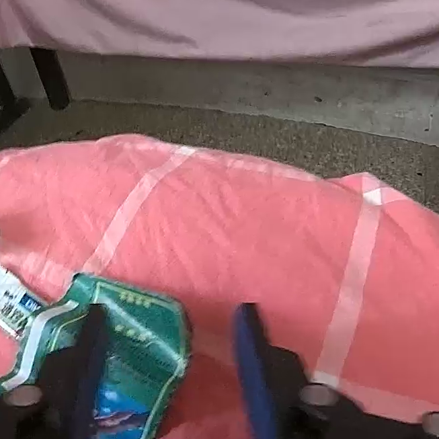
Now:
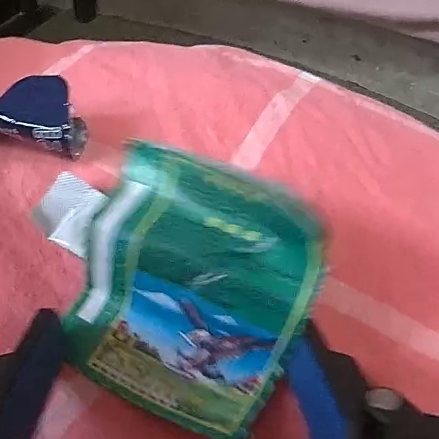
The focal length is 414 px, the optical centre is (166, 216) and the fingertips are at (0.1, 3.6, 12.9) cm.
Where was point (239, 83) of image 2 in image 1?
[115, 171]
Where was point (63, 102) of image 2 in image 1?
out of view
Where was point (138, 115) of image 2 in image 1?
[34, 211]
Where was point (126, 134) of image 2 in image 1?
[25, 228]
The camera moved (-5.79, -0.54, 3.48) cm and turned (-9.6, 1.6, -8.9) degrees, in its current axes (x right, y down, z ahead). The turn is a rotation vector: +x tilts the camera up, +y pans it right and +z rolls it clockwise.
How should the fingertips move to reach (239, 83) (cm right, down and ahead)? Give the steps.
Same point in image 1: (115, 171)
Lens distortion: small
Without the rotation = (115, 171) rotated by (9.6, -1.6, 8.9) degrees = (115, 90)
Disparity in x = 115 - 239 = -124 px
Pixels from centre = 115 - 166 = -51 px
Depth = (focal length × move right - pixels from centre × move ahead) / disparity = (414 × (-5.79) - (-51) × 3.48) / (-124) = (-2397.06 - (-177.48)) / (-124) = -2219.58 / (-124) = 17.9 cm
Right of the camera ≈ 3.3 cm
Down from the camera ≈ -6.0 cm
Offset = (right, down, depth) - fingertips = (3.3, -6.0, 17.9) - (0.1, 3.6, 12.9) = (3.2, -9.6, 5.0) cm
Would the fingertips close on that exact spot? no
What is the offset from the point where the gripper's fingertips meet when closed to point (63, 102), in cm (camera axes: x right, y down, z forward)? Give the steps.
Same point in image 1: out of view, so can't triangulate
Depth by eye ≈ 14.6 cm
Right of the camera ≈ -3.8 cm
Down from the camera ≈ -4.2 cm
Offset = (right, down, depth) - fingertips = (-3.8, -4.2, 14.6) - (0.1, 3.6, 12.9) = (-3.9, -7.8, 1.7) cm
Would the fingertips close on that exact spot? no
